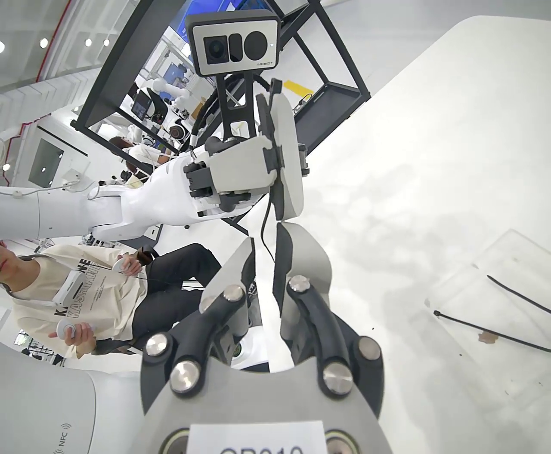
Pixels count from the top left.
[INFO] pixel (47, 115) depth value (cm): 322
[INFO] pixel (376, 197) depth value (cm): 30
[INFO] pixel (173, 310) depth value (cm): 80
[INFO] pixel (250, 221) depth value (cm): 50
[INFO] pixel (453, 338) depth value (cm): 17
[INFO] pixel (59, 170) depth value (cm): 351
